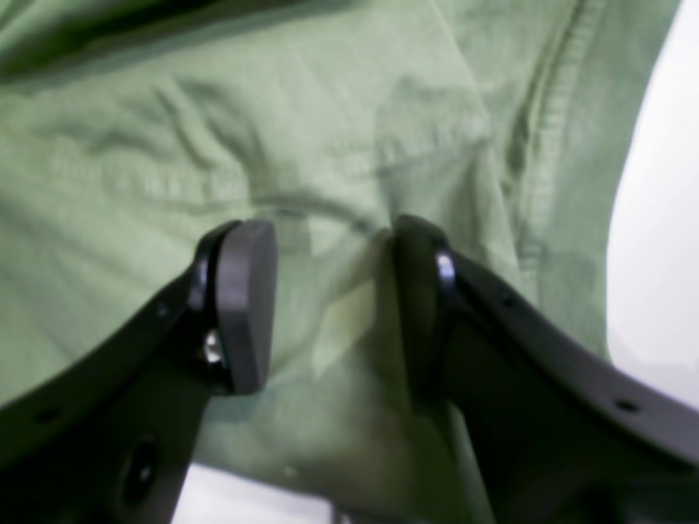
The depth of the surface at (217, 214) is 12.0 centimeters.
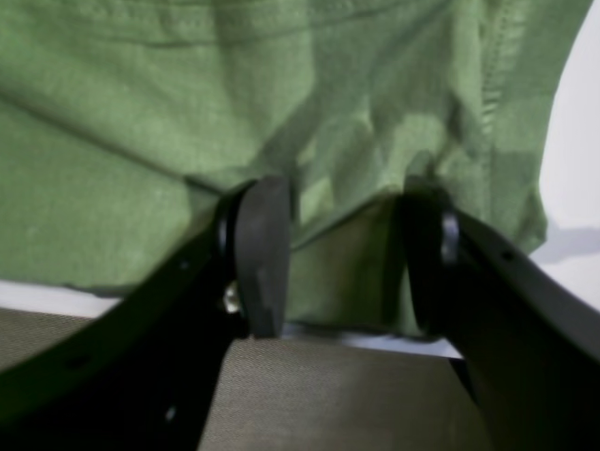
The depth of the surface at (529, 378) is 6.0 centimeters.
